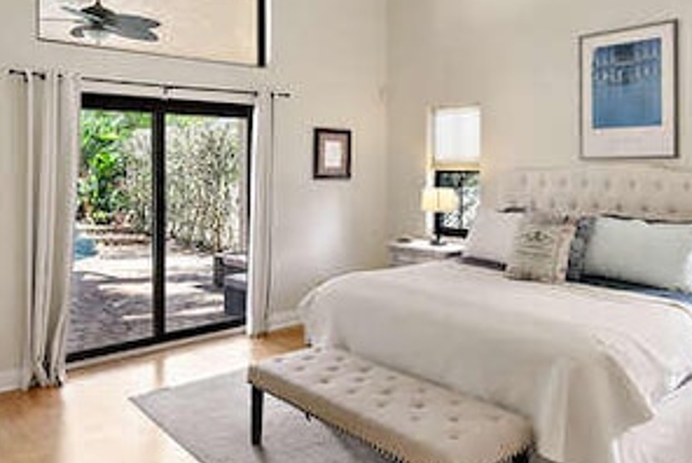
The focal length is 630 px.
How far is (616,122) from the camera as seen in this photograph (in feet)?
13.9

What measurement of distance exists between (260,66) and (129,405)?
273 cm

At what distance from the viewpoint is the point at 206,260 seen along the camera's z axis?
519cm

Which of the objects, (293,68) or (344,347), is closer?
(344,347)

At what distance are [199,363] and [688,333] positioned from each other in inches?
125

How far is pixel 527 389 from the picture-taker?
2.50 m

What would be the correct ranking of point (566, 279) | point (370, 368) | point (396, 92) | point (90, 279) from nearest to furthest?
point (370, 368), point (566, 279), point (90, 279), point (396, 92)

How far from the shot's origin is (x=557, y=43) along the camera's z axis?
179 inches

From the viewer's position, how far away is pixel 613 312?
2.82 meters

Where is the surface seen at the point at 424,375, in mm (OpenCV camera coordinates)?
(366, 641, 2889)

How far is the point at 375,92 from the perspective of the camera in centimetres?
592

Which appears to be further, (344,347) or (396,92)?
(396,92)

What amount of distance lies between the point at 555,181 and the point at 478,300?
1.88 metres

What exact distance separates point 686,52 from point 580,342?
2.48 metres

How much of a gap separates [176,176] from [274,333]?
1522mm

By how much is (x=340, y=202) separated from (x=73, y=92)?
95.7 inches

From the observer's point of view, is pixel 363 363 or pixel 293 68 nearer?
pixel 363 363

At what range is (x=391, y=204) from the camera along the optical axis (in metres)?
6.07

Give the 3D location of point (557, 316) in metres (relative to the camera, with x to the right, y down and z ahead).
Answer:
(0.93, 0.36, 2.73)

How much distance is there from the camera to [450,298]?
10.2 feet

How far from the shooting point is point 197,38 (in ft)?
15.6

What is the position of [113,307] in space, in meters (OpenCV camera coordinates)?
(-1.68, 0.53, 4.76)

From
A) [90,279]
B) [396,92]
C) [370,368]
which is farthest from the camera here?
[396,92]
